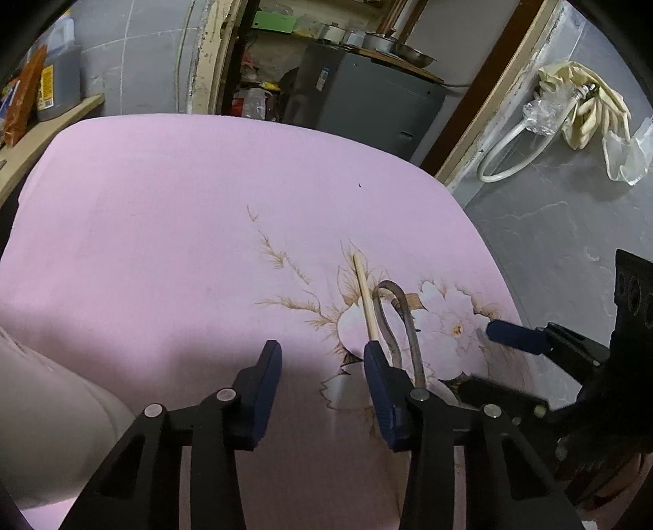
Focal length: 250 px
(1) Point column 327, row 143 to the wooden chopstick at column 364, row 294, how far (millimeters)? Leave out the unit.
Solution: 169
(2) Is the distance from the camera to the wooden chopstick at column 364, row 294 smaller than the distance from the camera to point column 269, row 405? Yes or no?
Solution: no
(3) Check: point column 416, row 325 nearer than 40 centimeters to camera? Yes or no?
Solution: yes
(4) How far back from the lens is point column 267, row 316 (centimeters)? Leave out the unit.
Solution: 13.6
